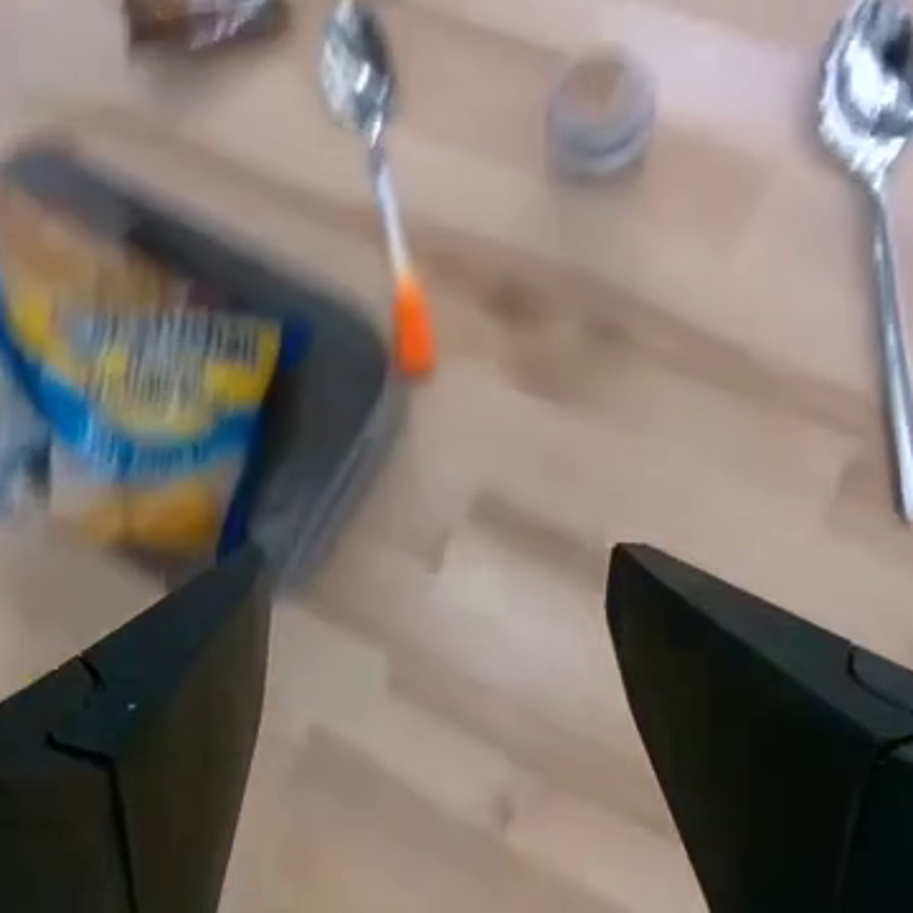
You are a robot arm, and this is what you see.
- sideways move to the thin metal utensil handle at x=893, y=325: right: 196 millimeters
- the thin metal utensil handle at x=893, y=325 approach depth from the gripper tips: 229 millimeters
